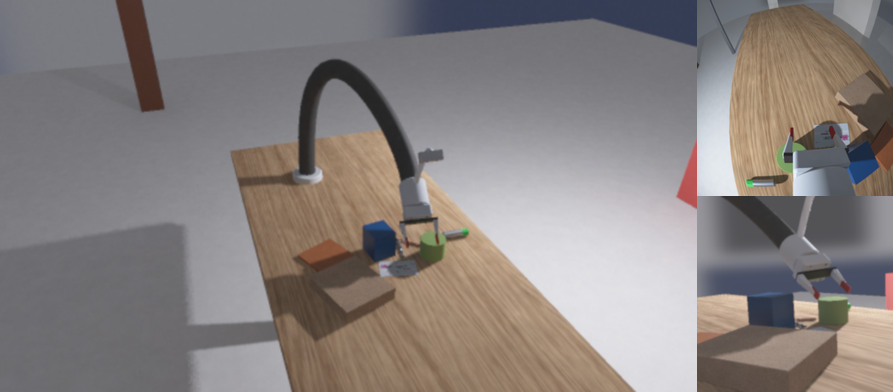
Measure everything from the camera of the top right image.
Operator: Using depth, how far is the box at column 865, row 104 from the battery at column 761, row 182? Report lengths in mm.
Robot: around 302 millimetres
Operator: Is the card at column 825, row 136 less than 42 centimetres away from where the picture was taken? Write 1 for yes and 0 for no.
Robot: 1
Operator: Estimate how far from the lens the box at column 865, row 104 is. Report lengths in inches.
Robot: around 9.0 inches
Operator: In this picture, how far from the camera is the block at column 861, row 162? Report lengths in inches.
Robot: around 5.4 inches
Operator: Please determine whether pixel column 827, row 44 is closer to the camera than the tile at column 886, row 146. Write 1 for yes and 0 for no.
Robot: 0
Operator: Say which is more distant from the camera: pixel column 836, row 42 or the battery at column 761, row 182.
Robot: pixel column 836, row 42
